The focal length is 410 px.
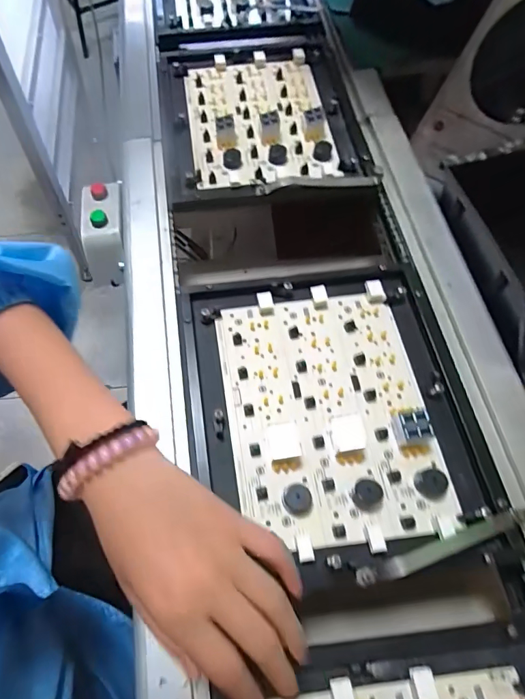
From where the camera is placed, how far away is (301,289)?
0.41 meters

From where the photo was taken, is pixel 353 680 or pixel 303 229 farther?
pixel 303 229

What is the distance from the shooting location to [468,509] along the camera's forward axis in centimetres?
32.5

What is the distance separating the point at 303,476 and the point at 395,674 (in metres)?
0.14

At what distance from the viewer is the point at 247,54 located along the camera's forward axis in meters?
0.56

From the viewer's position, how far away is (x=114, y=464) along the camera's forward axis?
8.70 inches

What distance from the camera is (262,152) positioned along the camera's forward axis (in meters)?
0.49

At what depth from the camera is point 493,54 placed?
49.3 cm

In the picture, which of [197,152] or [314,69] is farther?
[314,69]

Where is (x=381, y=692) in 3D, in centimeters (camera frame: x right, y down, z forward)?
(7.7, 22.7, 27.0)

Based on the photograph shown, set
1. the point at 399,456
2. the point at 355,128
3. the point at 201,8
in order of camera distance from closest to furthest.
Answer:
the point at 399,456
the point at 355,128
the point at 201,8

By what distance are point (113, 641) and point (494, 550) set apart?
0.34 meters

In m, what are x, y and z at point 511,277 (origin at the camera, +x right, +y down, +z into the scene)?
(0.216, -0.062, 0.396)

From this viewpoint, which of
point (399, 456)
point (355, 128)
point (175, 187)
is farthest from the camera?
point (355, 128)

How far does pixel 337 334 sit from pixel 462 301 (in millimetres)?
120

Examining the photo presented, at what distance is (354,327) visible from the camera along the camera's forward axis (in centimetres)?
39.4

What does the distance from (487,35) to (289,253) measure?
0.30 meters

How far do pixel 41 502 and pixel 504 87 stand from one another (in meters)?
0.72

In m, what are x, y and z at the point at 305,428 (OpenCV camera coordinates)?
(0.033, 0.068, 0.346)

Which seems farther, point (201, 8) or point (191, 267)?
point (201, 8)

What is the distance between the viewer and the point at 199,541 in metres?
0.21

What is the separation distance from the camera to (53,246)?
0.34 meters

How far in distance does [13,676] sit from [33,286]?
0.27 meters
